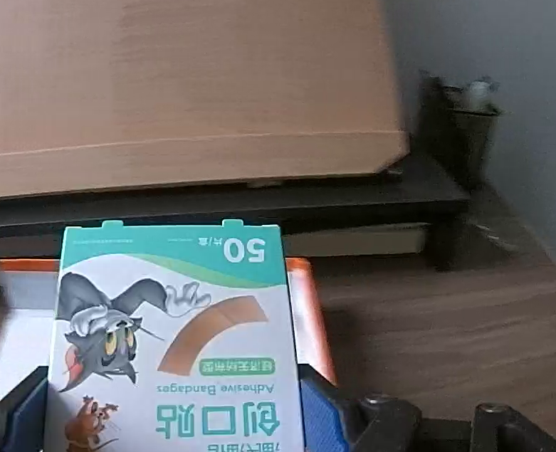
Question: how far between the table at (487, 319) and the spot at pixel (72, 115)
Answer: approximately 0.379 metres

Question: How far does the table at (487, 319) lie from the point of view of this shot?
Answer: approximately 0.421 metres

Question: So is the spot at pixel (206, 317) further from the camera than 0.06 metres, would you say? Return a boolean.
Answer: true

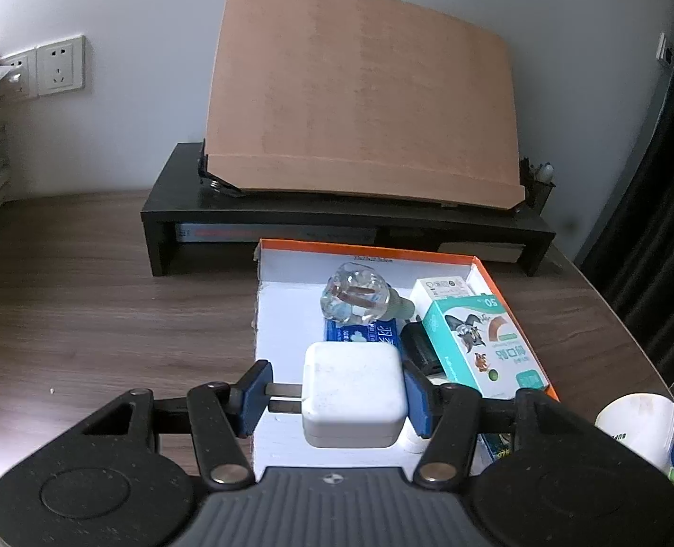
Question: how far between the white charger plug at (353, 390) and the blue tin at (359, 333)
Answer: approximately 0.146 metres

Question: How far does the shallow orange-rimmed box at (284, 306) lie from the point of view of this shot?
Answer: approximately 0.328 metres

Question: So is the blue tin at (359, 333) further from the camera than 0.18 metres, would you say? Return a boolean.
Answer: true

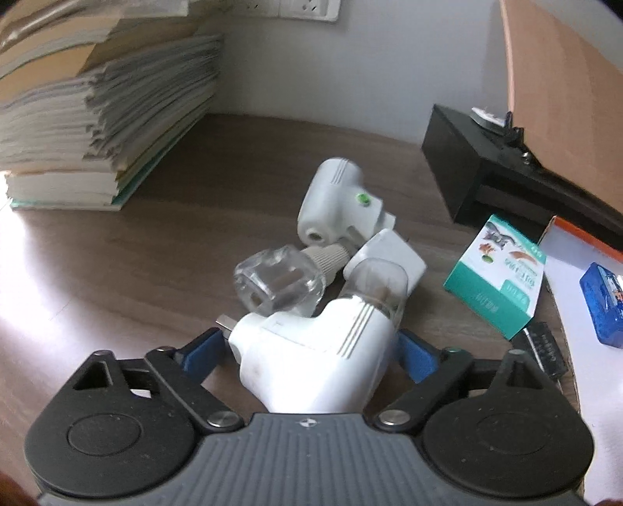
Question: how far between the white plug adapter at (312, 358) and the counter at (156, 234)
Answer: approximately 0.174 metres

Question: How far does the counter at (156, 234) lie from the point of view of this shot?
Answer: approximately 0.209 metres

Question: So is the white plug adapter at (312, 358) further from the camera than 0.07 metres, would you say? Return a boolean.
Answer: true

